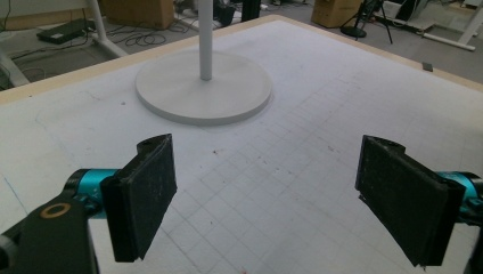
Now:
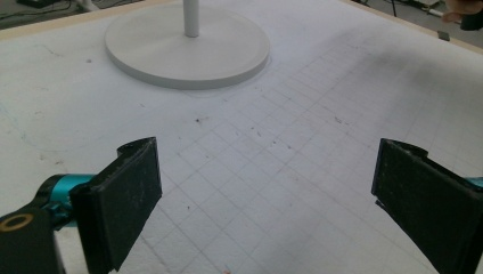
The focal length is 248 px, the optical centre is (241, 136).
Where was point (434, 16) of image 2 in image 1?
[428, 39]
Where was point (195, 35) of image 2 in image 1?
[209, 79]
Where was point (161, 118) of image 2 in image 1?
[185, 150]
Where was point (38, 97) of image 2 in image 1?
[87, 136]
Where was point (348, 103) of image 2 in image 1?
[339, 133]
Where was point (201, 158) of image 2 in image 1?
[219, 183]
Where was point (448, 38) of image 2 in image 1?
[431, 68]
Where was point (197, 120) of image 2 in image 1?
[214, 151]
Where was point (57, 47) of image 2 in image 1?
[97, 92]
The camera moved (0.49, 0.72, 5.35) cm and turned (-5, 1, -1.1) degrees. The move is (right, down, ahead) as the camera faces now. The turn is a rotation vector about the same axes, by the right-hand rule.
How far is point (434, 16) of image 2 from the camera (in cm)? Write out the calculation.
Match in image 1: (428, 39)
Lens distortion: small
Corrected for the turn = (428, 39) rotated by (5, -1, 1.1) degrees = (430, 18)
Disparity in x = 430 - 434 = -4 px, too small to triangulate
Depth by eye: about 257.9 cm
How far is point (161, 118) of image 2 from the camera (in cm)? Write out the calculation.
Match in image 1: (185, 150)
Lens distortion: small
Corrected for the turn = (185, 150) rotated by (5, -1, 1.1) degrees = (180, 127)
Disparity in x = 180 - 161 = 19 px
Pixels from centre = 180 - 241 = -61 px
Depth = (focal length * move right - pixels from centre * move ahead) / disparity = (248 * 0.49 - (-61) * 5.35) / 19 = (121.52 - (-326.35)) / 19 = 447.87 / 19 = 23.6 cm
